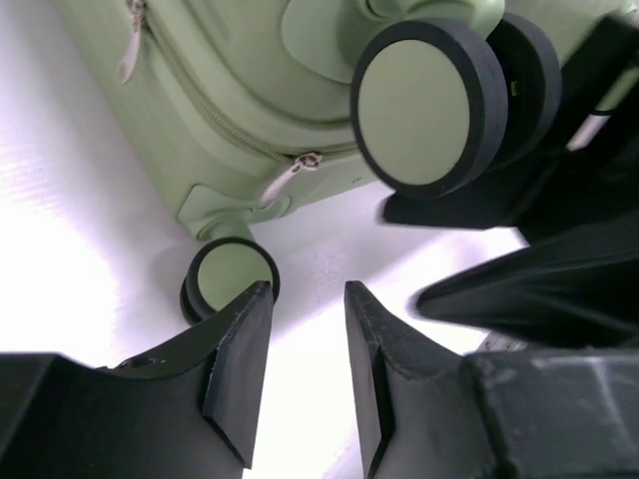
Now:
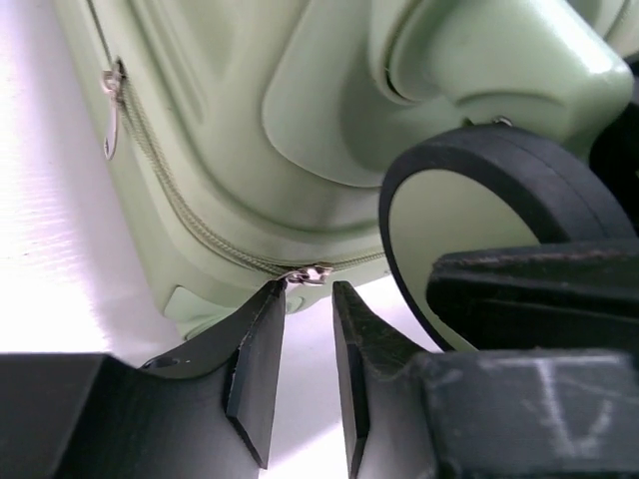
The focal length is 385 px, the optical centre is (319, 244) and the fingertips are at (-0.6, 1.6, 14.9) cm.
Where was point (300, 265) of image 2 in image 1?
[299, 153]
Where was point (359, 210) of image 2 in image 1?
[345, 105]
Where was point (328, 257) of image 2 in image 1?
[321, 147]
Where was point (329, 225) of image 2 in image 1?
[323, 116]
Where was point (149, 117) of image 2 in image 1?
[174, 36]
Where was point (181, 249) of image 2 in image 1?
[204, 147]
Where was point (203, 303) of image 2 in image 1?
[218, 198]
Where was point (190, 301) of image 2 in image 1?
[206, 198]
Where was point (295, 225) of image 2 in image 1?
[299, 116]
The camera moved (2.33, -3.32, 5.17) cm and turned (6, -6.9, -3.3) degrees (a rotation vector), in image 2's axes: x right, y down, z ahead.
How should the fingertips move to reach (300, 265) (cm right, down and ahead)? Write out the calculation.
Same point in image 1: (299, 153)
Lens distortion: small
Corrected for the turn = (299, 153) rotated by (-6, 6.9, 3.3) degrees = (349, 195)
Disparity in y = 195 − 265 = -70 px
Pixels from centre = 195 − 244 = -49 px
Depth = (focal length × move down − pixels from centre × move ahead) ÷ disparity = (385 × (-3.32) − (-49) × 5.17) ÷ (-70) = (-1278.2 − (-253.33)) ÷ (-70) = -1024.87 ÷ (-70) = 14.6 cm
Right of the camera = (x − centre x) × depth ÷ focal length = (300 − 319) × 14.6 ÷ 385 = -0.7 cm
Down from the camera = (y − centre y) × depth ÷ focal length = (265 − 244) × 14.6 ÷ 385 = 0.8 cm
From the fingertips = (right, down, depth) − fingertips = (-0.7, 0.8, 14.6) − (-0.6, 1.6, 14.9) = (-0.1, -0.8, -0.3) cm
Would closing now pinch that exact spot? yes
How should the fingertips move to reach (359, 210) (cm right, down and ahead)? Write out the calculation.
Same point in image 1: (345, 105)
Lens distortion: small
Corrected for the turn = (345, 105) rotated by (-6, 6.9, 3.3) degrees = (397, 150)
Disparity in y = 150 − 210 = -60 px
Pixels from centre = 150 − 244 = -94 px
Depth = (focal length × move down − pixels from centre × move ahead) ÷ disparity = (385 × (-3.32) − (-94) × 5.17) ÷ (-60) = (-1278.2 − (-485.98)) ÷ (-60) = -792.22 ÷ (-60) = 13.2 cm
Right of the camera = (x − centre x) × depth ÷ focal length = (359 − 319) × 13.2 ÷ 385 = 1.4 cm
Down from the camera = (y − centre y) × depth ÷ focal length = (210 − 244) × 13.2 ÷ 385 = -1.2 cm
From the fingertips = (right, down, depth) − fingertips = (1.4, -1.2, 13.2) − (-0.6, 1.6, 14.9) = (2.0, -2.8, -1.7) cm
Would closing now pinch that exact spot? no
